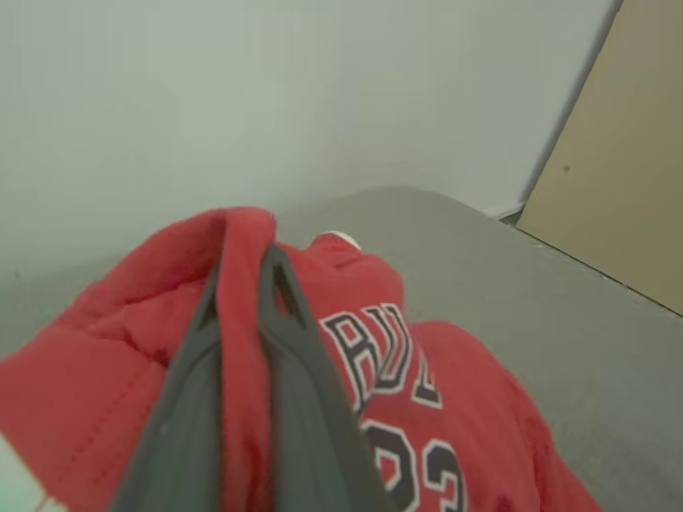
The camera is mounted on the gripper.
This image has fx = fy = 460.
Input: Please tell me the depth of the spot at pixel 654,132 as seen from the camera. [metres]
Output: Close to 1.038 m.
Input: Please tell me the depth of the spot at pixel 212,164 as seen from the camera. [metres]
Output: Close to 0.555 m.
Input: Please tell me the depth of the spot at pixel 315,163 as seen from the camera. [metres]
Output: Close to 0.692 m.
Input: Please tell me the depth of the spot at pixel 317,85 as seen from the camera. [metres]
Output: Close to 0.619 m.
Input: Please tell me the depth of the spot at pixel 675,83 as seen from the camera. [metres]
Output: Close to 0.991 m.
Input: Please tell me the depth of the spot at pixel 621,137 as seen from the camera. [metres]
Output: Close to 1.098 m.
